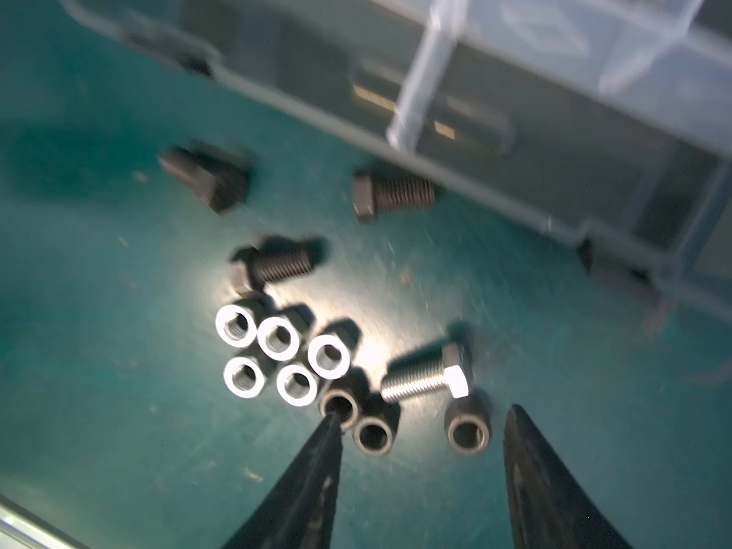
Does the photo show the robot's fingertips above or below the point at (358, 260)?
below

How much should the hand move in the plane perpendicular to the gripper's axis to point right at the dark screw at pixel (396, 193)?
left 1.1 centimetres, then up 5.0 centimetres

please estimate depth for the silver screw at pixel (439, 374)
16.2 centimetres

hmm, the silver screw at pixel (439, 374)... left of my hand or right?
right

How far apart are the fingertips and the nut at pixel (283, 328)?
12.1 centimetres

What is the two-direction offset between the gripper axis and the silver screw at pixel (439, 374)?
right 1.1 centimetres, then down 3.2 centimetres

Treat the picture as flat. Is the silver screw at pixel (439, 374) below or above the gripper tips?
above

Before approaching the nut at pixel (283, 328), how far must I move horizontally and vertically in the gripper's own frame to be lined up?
left 8.0 centimetres, then down 2.5 centimetres

